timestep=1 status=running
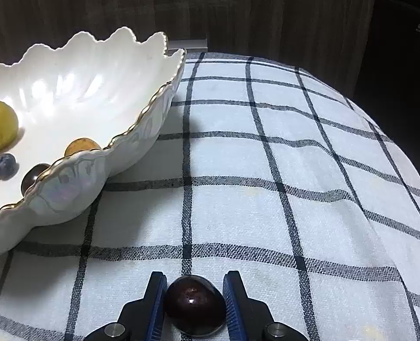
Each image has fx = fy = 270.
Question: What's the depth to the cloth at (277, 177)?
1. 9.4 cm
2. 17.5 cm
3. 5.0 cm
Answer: 2.

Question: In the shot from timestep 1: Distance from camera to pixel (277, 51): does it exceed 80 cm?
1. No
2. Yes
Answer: 1.

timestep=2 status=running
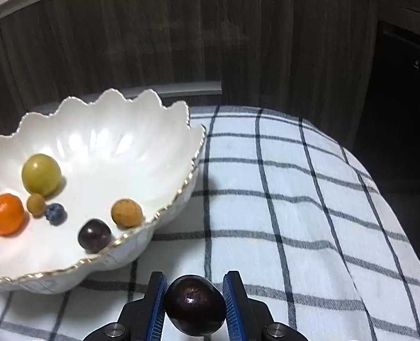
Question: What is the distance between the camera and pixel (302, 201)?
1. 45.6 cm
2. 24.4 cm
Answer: 2.

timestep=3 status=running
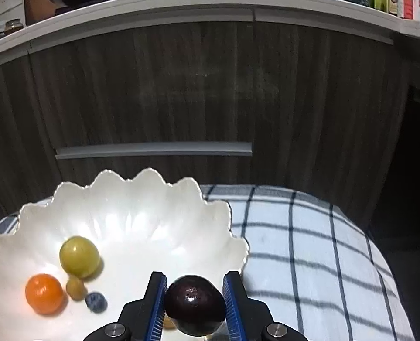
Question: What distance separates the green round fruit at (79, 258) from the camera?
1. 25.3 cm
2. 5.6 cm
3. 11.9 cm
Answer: 1.

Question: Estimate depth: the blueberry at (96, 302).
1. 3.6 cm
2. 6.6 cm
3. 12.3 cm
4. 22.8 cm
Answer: 4.

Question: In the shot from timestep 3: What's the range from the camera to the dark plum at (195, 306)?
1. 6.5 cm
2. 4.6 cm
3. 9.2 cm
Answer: 3.

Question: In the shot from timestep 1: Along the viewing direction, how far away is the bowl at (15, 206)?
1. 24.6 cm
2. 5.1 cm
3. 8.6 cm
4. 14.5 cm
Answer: 3.

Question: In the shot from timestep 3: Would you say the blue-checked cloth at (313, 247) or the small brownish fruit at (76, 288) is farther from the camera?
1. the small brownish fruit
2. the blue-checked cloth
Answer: 2.

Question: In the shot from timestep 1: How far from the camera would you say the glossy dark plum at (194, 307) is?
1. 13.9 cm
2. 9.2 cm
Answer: 2.

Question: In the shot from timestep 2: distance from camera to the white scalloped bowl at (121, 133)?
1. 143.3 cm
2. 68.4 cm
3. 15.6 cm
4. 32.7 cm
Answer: 4.

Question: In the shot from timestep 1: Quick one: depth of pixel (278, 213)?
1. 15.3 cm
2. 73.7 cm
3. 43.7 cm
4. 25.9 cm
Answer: 1.

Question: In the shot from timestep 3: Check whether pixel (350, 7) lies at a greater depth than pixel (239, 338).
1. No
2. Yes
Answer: 2.

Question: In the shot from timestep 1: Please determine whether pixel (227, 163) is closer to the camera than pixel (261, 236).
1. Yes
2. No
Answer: 2.

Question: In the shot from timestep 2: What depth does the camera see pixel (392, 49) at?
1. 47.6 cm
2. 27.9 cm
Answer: 1.

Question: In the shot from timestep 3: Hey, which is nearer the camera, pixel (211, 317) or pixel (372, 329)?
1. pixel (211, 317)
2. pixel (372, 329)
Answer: 1.

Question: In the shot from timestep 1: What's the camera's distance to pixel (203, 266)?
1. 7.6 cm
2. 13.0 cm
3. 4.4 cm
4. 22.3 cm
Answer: 2.

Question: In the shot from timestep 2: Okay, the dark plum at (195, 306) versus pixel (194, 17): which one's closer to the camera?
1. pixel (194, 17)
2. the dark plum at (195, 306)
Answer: 2.

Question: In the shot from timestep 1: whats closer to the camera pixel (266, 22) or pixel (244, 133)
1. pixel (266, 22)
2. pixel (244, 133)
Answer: 2.

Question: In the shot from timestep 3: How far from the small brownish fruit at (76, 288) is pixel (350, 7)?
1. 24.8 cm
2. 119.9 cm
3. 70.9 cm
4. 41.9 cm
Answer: 3.

